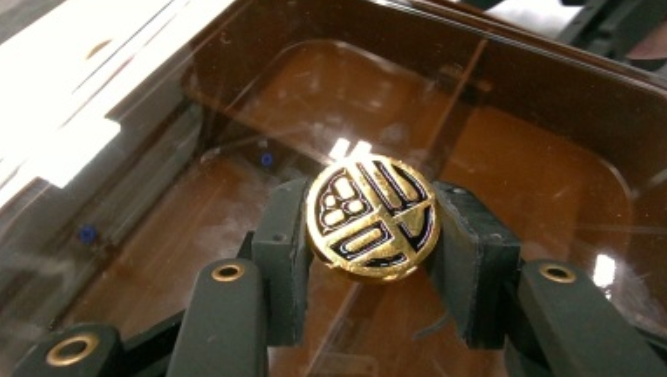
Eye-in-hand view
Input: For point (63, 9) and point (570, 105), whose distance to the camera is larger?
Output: Point (63, 9).
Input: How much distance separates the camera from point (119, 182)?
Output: Approximately 7.3 inches.
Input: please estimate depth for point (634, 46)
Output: Approximately 8.5 inches.
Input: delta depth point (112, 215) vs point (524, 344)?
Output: Approximately 4.7 inches.
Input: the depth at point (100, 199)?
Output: Approximately 7.0 inches.
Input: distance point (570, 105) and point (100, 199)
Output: Approximately 10.3 inches.
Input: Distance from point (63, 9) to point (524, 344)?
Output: Approximately 15.7 inches.
